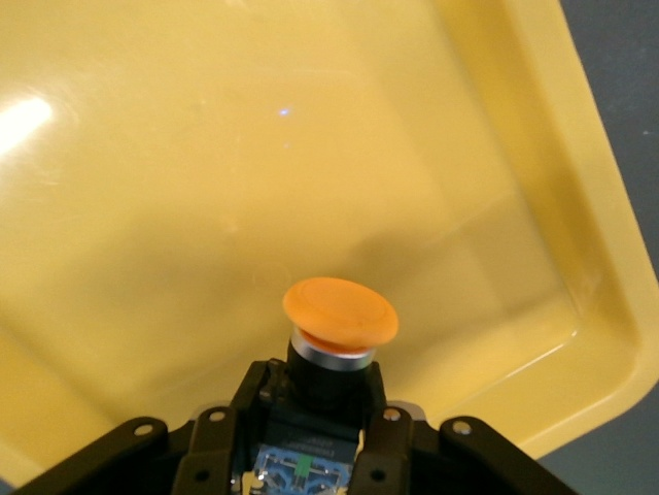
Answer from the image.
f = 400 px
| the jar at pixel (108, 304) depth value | No jar visible |
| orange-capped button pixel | (340, 315) |
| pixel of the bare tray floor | (257, 164) |
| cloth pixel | Not in frame |
